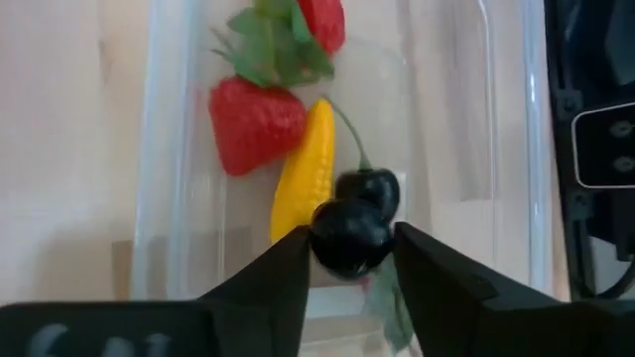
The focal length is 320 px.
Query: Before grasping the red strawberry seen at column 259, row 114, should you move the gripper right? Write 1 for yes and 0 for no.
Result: 0
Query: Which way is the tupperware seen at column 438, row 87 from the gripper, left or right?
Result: Confirmed: right.
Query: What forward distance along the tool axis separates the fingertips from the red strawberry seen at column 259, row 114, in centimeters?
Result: Estimated 1.2 centimeters.
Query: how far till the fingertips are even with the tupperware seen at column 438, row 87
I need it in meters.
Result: 0.076 meters in the pointing direction.
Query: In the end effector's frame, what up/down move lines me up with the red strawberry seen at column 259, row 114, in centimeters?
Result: Go 4.0 centimeters up.
